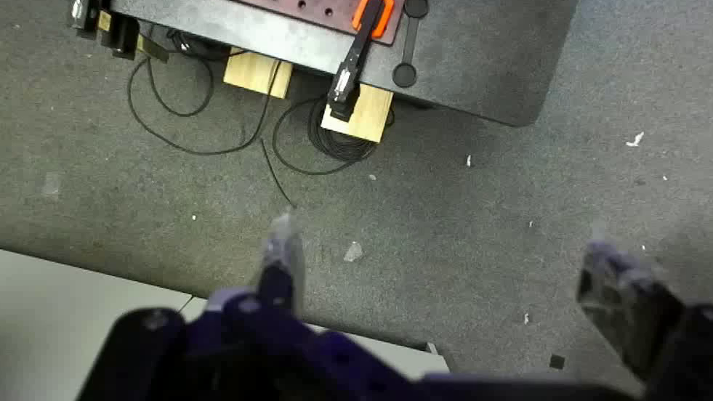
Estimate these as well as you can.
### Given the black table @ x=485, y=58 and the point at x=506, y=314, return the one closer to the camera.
the black table @ x=485, y=58

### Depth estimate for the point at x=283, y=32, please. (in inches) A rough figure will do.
roughly 23 inches

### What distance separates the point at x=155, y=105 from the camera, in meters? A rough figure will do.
roughly 1.49 meters

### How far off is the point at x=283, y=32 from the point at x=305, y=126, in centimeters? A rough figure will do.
roughly 94 centimeters

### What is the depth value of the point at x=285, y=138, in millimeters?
roughly 1514 millimeters

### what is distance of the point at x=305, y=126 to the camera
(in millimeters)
roughly 1514 millimeters

